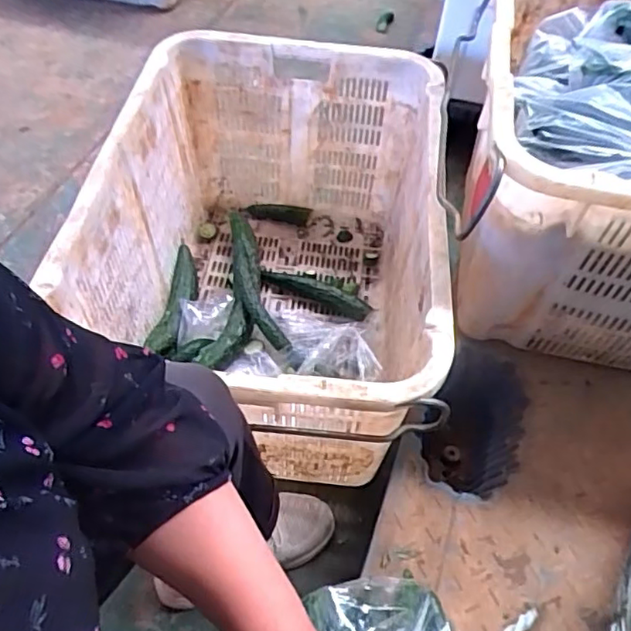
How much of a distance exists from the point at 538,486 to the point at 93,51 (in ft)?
4.74

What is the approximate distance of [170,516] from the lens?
38.4 cm

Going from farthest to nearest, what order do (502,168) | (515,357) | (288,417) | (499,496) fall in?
(515,357) → (499,496) → (288,417) → (502,168)

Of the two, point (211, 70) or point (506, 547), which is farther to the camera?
point (211, 70)

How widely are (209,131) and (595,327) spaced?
74.0 centimetres

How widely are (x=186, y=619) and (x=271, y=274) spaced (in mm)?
581

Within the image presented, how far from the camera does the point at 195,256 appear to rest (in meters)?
1.16

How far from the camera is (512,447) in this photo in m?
0.83

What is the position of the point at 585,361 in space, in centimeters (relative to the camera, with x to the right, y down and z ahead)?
(40.1, 6.8, 88.6)

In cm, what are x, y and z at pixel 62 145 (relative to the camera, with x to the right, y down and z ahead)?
(-55.6, -37.3, 131.2)

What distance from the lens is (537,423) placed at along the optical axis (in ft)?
2.77

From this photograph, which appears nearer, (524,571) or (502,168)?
(502,168)

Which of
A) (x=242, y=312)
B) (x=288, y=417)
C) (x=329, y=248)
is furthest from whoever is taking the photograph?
(x=329, y=248)

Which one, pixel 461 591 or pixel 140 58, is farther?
pixel 140 58

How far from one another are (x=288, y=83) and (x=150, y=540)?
843 mm

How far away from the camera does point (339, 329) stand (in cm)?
100.9

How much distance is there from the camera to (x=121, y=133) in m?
0.82

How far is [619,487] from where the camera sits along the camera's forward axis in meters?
0.78

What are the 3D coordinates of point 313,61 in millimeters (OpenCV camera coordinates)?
(-3, -420, 986)

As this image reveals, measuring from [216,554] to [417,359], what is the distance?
0.37 metres

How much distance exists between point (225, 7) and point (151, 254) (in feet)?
3.14

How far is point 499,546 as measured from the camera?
72.8cm

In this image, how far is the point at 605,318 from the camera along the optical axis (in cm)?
77.4
